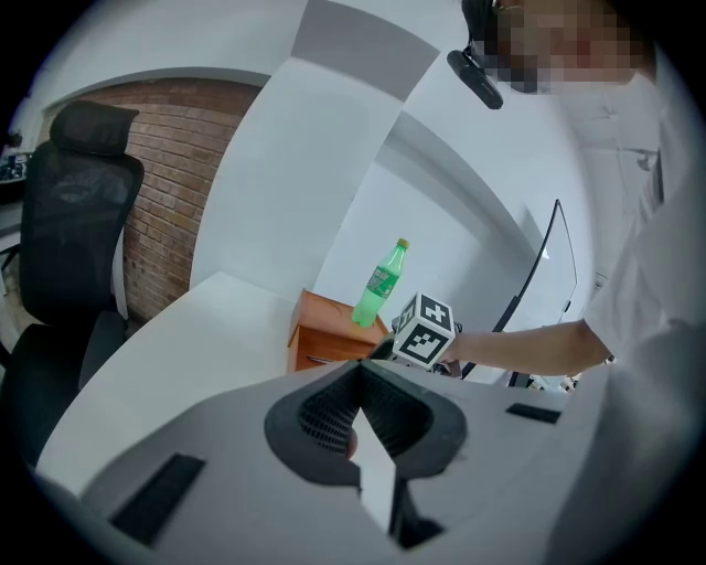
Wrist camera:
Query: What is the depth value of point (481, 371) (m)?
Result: about 1.301 meters
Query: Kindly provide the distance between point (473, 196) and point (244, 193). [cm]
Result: about 95.2 centimeters
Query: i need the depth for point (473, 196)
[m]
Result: about 0.666 meters
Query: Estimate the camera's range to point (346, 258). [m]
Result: about 0.692 meters
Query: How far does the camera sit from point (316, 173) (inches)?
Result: about 15.8 inches
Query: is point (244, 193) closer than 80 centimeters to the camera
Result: yes
